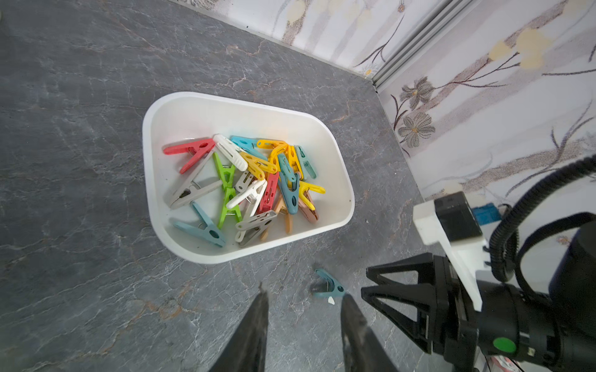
**the depth at the storage box @ column 151, row 128, in centimeters?**
18.4 cm

**Which way should the end effector shift to line up with the storage box @ column 151, row 128, left or right?**
left

**Camera frame question: should the TCP go up or down to point at the storage box @ column 151, row 128?**
up

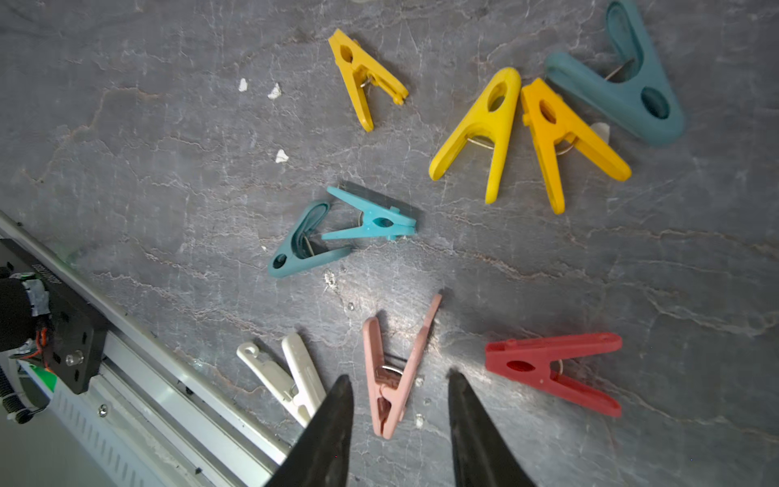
**the depth at the pink clothespin @ column 390, row 404, in centimeters?**
15.2 cm

**Camera frame question: should the TCP go up or down to point at the pink clothespin @ column 390, row 404?**
down

